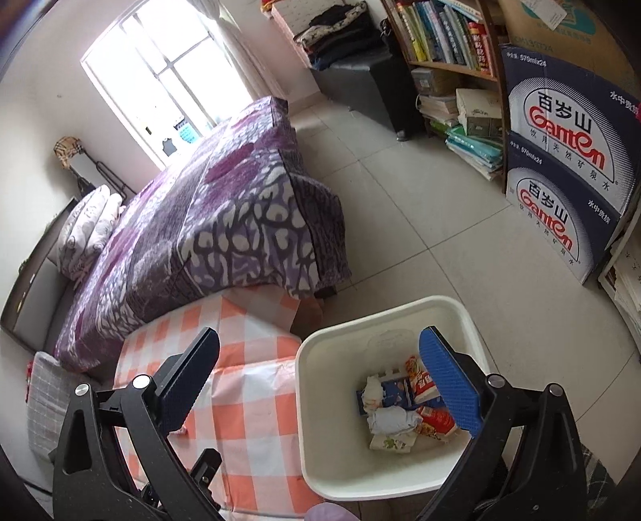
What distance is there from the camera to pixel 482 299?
1.577 feet

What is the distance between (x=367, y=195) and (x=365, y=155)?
305 millimetres

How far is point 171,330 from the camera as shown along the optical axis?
460mm

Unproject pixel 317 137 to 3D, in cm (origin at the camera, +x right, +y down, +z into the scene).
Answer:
(-1.8, -77.8, 141.1)

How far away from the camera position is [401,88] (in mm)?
766

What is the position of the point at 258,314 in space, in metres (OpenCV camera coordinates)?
(-0.127, 0.108, 0.483)

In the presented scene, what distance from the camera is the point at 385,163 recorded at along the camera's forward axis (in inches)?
36.97

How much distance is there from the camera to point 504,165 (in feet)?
1.715

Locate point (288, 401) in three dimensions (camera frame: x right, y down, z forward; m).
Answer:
(-0.041, 0.178, 0.277)

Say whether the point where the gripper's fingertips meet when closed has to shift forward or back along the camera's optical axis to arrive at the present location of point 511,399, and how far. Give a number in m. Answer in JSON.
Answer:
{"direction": "back", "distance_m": 0.078}

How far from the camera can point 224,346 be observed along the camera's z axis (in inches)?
15.06

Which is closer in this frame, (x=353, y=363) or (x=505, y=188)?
(x=353, y=363)

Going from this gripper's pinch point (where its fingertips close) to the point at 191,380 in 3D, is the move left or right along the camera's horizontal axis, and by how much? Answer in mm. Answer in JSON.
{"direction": "left", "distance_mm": 51}

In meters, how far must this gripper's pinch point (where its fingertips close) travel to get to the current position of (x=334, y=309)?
0.522

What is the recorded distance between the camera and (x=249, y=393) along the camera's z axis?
1.005ft

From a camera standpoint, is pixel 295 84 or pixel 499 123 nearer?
pixel 499 123

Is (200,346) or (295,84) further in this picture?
(295,84)

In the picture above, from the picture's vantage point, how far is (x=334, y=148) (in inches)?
48.02

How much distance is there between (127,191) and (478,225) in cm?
308.9

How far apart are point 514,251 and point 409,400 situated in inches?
17.93

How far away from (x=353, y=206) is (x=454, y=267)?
431 mm

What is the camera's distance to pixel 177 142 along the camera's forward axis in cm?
237.0

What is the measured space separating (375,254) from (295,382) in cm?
48.4

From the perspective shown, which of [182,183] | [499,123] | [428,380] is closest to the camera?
[428,380]

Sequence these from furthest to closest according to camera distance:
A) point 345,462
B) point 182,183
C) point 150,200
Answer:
point 150,200
point 182,183
point 345,462

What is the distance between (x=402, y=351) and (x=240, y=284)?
340mm

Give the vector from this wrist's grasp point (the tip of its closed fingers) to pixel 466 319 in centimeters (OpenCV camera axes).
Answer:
(16.5, 3.0, 11.3)
